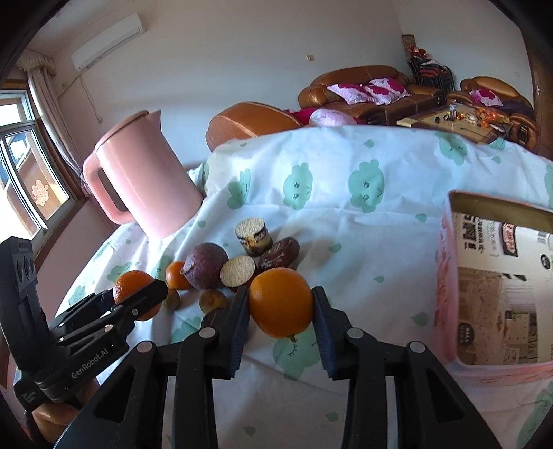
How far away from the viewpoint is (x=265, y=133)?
1.03 meters

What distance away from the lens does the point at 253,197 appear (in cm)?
30.6

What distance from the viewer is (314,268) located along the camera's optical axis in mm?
192

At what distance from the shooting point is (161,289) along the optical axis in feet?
0.49

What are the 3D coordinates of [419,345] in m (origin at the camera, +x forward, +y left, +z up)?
(0.061, -0.054, -0.041)

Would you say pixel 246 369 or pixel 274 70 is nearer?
pixel 246 369

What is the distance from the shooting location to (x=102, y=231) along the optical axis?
1213 millimetres

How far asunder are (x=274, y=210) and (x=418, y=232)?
0.573 ft

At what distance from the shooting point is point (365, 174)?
0.23 m

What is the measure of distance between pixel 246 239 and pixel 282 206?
0.08 meters

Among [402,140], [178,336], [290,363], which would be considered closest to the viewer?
[290,363]

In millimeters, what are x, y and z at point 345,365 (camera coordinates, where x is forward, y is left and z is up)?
(62, -23, -44)

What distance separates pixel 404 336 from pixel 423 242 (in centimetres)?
9.4

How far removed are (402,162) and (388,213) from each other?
6.5cm

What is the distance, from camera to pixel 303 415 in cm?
10.2

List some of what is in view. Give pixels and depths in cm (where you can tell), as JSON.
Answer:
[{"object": "open pink box", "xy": [491, 286]}, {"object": "purple round fruit", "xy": [203, 264], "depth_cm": 18.4}]

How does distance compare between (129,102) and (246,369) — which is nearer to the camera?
(246,369)

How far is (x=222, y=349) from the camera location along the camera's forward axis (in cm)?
6.9
